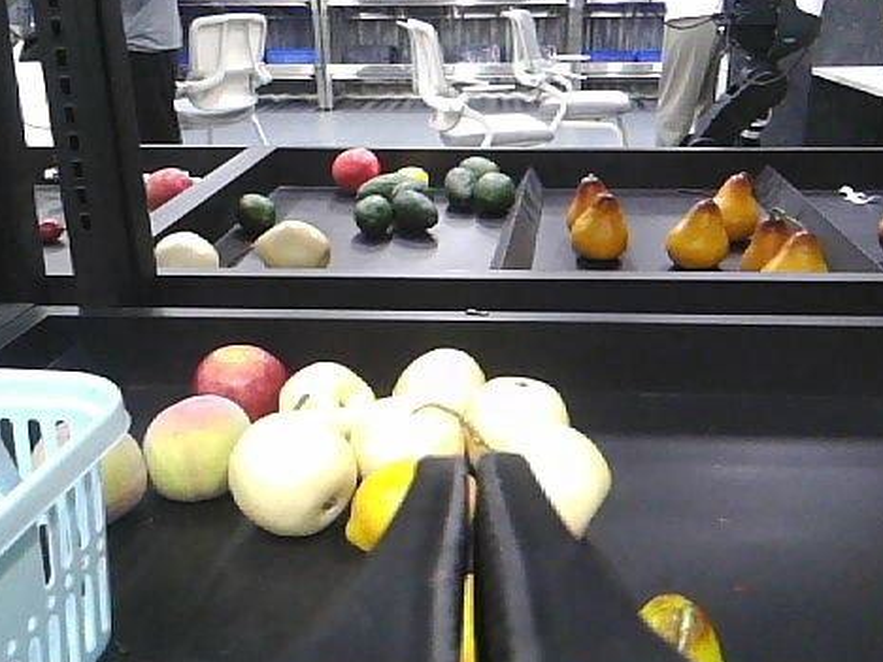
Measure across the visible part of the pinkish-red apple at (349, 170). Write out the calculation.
Physical span ≈ 8.3 cm
Edges: (334, 181), (374, 153)
Span in the image = √((374 − 334)² + (181 − 153)²) = 49 px
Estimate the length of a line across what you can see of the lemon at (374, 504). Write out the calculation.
Physical span ≈ 5.6 cm
Edges: (355, 543), (396, 462)
Span in the image = √((396 − 355)² + (543 − 462)²) = 91 px
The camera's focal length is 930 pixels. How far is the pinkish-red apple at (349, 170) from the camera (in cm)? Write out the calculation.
Depth = focal length × physical span ÷ span in the image = 930 × 8.3 ÷ 49 = 157.5 cm
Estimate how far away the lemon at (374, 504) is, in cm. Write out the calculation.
Depth = focal length × physical span ÷ span in the image = 930 × 5.6 ÷ 91 = 57.2 cm
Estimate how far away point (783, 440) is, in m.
0.770
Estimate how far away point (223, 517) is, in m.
0.669
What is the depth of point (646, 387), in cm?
85.8
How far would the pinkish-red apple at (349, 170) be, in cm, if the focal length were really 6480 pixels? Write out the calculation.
Depth = focal length × physical span ÷ span in the image = 6480 × 8.3 ÷ 49 = 1097.6 cm
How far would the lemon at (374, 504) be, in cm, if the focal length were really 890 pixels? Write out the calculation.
Depth = focal length × physical span ÷ span in the image = 890 × 5.6 ÷ 91 = 54.8 cm
